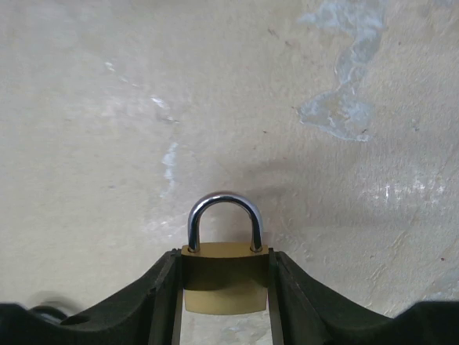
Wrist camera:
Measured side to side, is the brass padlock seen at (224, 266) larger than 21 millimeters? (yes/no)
Yes.
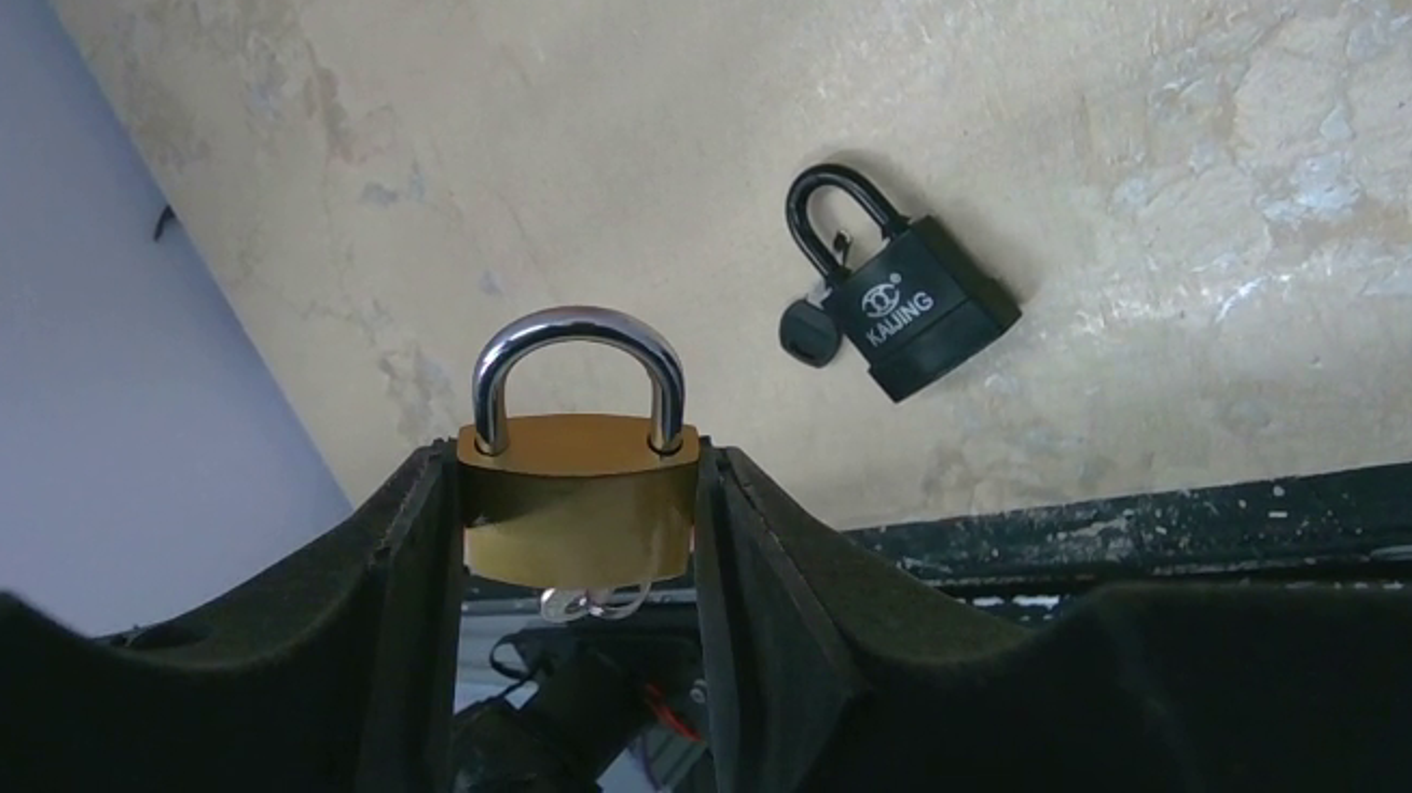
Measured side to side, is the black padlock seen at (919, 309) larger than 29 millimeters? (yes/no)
Yes.
